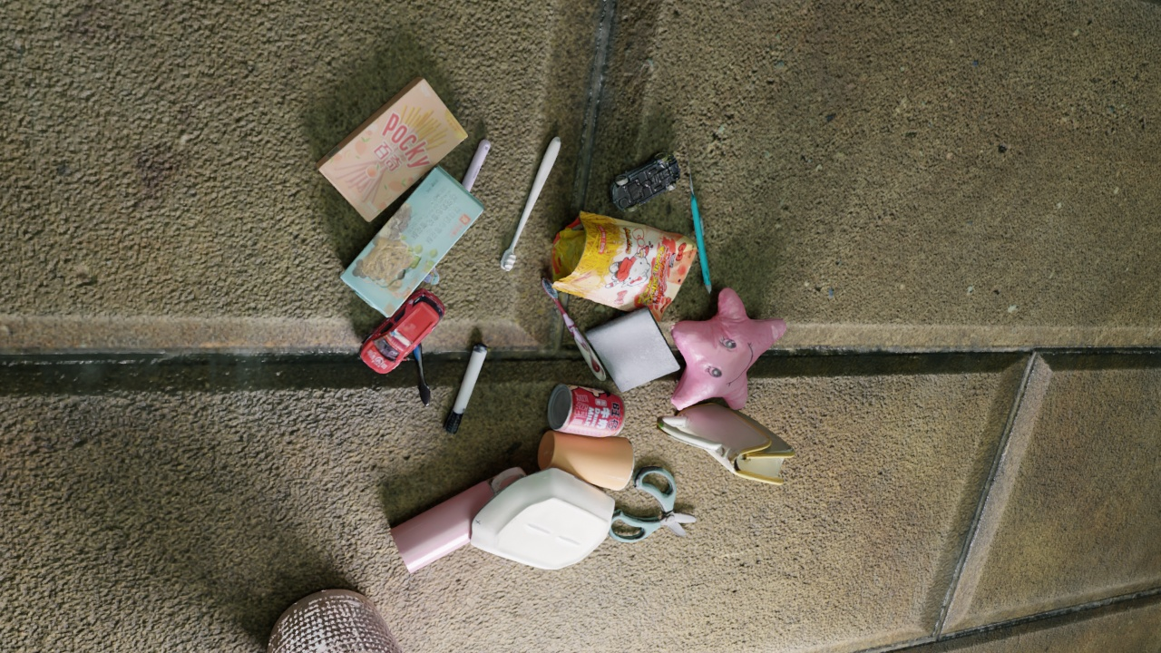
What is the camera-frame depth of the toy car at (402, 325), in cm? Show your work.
Opposite edges: (367, 366), (438, 297)
Actual size across the view ≈ 12.0 cm
Size in the image = √((438 − 367)² + (366 − 297)²) = 99 px
Focal length ≈ 830 px
Depth = focal length × actual size ÷ size in the image = 830 × 12.0 ÷ 99 = 100.6 cm
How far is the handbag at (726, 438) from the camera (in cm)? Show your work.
Opposite edges: (668, 416), (782, 483)
Actual size across the view ≈ 19.4 cm
Size in the image = √((782 − 668)² + (483 − 416)²) = 132 px
Depth = focal length × actual size ÷ size in the image = 830 × 19.4 ÷ 132 = 122.0 cm
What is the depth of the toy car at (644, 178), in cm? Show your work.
Opposite edges: (610, 198), (678, 163)
Actual size across the view ≈ 10.0 cm
Size in the image = √((678 − 610)² + (198 − 163)²) = 76 px
Depth = focal length × actual size ÷ size in the image = 830 × 10.0 ÷ 76 = 109.2 cm
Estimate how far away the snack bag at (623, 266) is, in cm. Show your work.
Opposite edges: (553, 242), (684, 280)
Actual size across the view ≈ 18.4 cm
Size in the image = √((684 − 553)² + (280 − 242)²) = 136 px
Depth = focal length × actual size ÷ size in the image = 830 × 18.4 ÷ 136 = 112.3 cm
